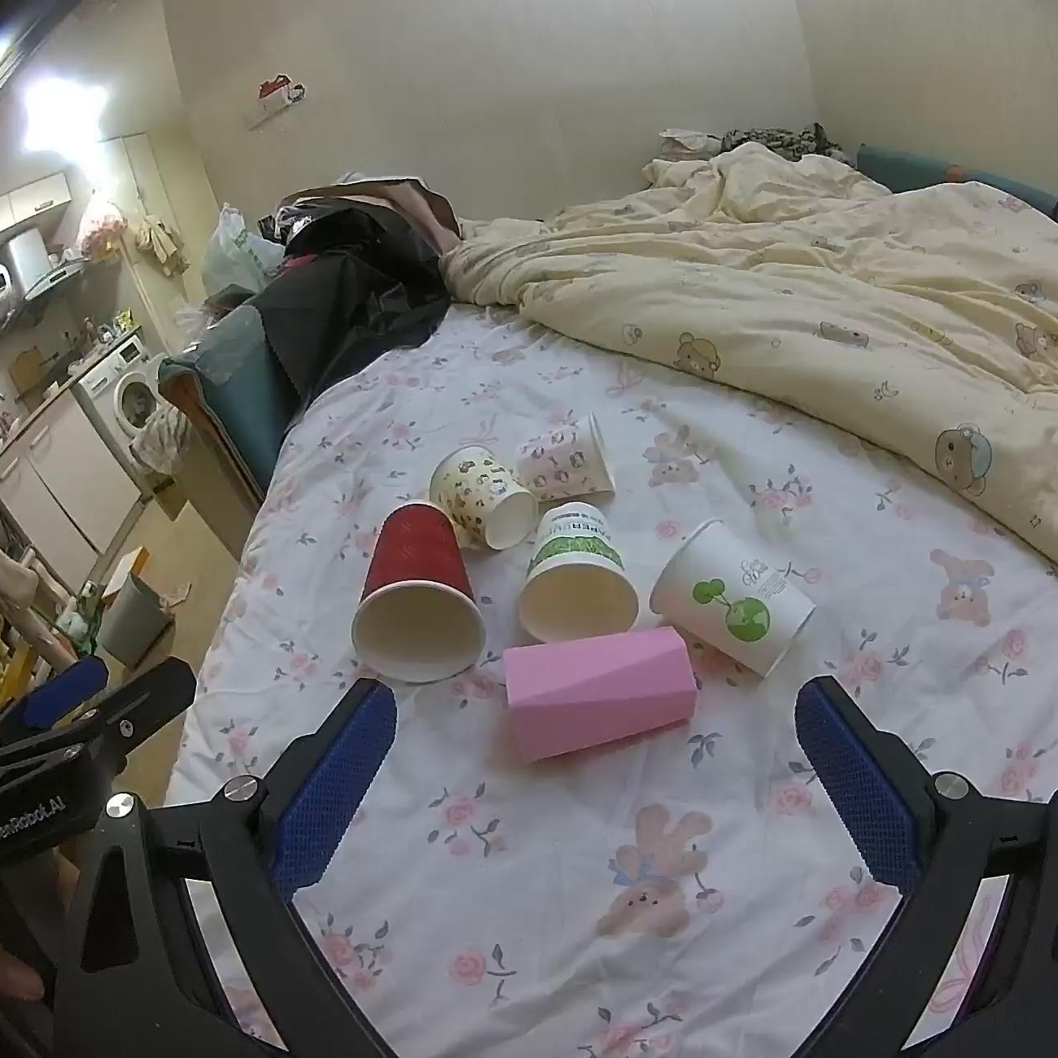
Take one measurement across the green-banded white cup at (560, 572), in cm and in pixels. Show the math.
Actual span ≈ 5.7 cm
Endpoints: (525, 578), (623, 563)
Span in the image = √((623 − 525)² + (578 − 563)²) = 99 px
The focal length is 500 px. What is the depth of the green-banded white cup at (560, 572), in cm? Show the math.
Depth = focal length × actual span / span in the image = 500 × 5.7 / 99 = 28.8 cm
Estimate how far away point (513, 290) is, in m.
0.738
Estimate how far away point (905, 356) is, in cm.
37.4
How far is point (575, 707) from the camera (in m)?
0.253
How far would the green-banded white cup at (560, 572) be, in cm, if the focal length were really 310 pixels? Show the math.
Depth = focal length × actual span / span in the image = 310 × 5.7 / 99 = 17.8 cm
